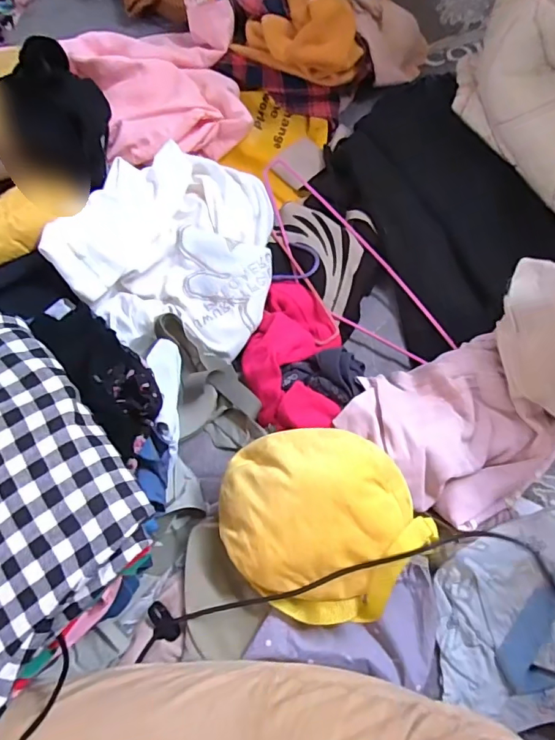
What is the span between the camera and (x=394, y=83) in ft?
2.487

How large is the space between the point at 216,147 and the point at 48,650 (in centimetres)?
67.7

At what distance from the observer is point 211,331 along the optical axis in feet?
1.921

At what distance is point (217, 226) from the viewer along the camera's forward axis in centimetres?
64.3

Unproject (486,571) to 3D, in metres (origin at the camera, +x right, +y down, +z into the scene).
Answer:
(0.211, 0.203, 0.491)

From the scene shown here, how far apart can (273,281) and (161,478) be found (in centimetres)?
27.9

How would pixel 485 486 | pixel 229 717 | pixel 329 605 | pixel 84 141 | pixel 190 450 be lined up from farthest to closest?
pixel 84 141, pixel 190 450, pixel 485 486, pixel 329 605, pixel 229 717

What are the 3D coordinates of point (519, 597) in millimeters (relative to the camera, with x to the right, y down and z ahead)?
(243, 228, 488)

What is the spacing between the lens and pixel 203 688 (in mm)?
417

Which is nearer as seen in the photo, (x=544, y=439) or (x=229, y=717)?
(x=229, y=717)

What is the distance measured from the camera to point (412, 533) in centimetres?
43.0

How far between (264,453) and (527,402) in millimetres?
300

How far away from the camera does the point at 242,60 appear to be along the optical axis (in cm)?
73.9

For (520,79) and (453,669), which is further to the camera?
(520,79)

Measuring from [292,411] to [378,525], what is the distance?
0.160m

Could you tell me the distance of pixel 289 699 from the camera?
40.2 centimetres

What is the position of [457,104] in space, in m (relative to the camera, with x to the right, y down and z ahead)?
(0.251, -0.369, 0.677)

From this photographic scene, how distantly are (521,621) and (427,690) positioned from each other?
4.51 inches

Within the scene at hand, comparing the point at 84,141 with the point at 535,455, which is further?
the point at 84,141

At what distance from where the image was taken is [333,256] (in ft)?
2.107

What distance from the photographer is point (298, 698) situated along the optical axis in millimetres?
403

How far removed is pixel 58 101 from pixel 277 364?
42.9 centimetres

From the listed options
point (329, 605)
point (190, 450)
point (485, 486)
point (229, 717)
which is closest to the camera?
point (229, 717)
